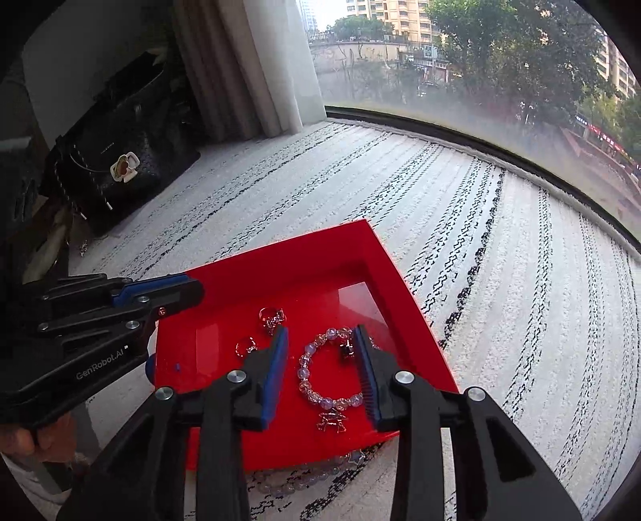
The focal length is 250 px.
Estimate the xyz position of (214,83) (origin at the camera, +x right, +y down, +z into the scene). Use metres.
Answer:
(-0.259, -0.456, 0.444)

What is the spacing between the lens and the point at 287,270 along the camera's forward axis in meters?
0.242

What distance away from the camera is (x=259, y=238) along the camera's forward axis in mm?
308

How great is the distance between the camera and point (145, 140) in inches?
14.92

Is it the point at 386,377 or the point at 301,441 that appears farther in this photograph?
the point at 301,441

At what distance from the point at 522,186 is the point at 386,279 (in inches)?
14.41

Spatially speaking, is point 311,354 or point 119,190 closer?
point 311,354

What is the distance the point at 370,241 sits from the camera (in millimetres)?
222

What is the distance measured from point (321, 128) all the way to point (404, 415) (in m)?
0.601

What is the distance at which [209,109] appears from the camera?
503 millimetres

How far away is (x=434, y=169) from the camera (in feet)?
1.183

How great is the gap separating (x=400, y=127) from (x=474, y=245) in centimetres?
35.6

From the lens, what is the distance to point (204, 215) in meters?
0.363

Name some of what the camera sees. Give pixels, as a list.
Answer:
- bead bracelet (329,369)

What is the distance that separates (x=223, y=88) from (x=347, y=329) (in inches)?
23.62

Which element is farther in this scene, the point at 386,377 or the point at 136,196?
the point at 136,196

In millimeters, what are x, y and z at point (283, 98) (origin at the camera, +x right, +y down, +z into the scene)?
(-78, -383, 461)

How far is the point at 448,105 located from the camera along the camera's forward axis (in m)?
0.379
